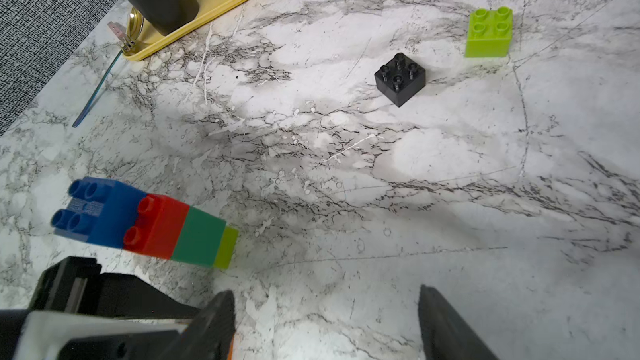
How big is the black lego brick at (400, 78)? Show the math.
True size ≈ 3.5 cm
Edge pixels: (386, 64), (415, 93)
Size in pixels = √((415 - 386)² + (93 - 64)²) = 41 px
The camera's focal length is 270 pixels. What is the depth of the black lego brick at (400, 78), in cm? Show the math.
Depth = focal length · true size / size in pixels = 270 · 3.5 / 41 = 23.0 cm
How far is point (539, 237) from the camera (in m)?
0.169
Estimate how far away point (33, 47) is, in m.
0.552
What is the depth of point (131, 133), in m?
0.363
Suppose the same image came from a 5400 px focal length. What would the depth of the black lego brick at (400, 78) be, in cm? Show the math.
Depth = focal length · true size / size in pixels = 5400 · 3.5 / 41 = 461.0 cm
